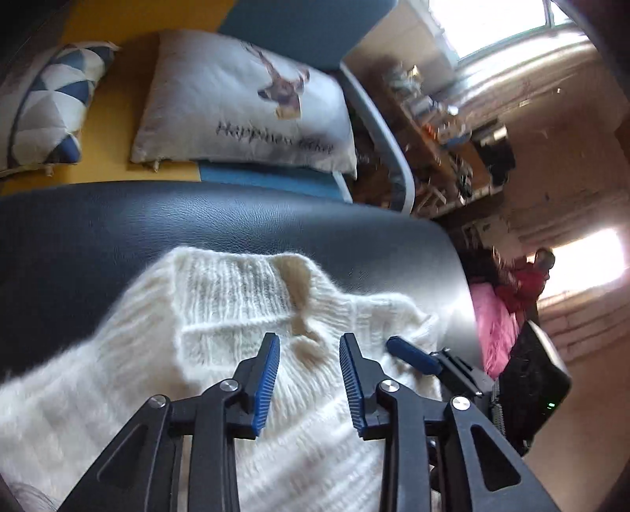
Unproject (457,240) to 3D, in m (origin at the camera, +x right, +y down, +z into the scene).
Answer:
(1.582, -0.355, 2.256)

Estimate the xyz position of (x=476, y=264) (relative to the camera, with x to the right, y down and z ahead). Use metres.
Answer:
(1.438, -0.081, 1.743)

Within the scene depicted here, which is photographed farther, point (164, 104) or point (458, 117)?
point (458, 117)

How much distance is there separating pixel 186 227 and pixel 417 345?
0.243m

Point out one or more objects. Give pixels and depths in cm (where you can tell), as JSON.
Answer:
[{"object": "triangle-pattern cushion", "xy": [47, 106]}, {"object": "deer cushion", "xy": [236, 106], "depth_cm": 32.5}, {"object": "cluttered shelf", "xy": [433, 118], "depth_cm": 83.2}, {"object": "white knit sweater", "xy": [221, 315], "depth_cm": 13.0}]

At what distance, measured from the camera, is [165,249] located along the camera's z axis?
0.403 ft

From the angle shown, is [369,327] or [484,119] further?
[484,119]

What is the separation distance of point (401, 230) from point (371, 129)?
35.1 centimetres

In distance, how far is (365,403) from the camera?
0.238 ft

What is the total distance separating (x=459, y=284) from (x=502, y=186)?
217.3cm

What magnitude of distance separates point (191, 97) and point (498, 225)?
2914mm

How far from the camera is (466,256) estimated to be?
1924 mm

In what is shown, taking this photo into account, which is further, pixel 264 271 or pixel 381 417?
pixel 264 271

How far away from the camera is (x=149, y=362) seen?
9.5cm

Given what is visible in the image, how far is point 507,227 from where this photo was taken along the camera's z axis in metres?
2.006

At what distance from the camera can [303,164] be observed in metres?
0.493

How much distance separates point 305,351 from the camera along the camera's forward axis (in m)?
0.152

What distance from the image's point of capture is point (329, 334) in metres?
0.164
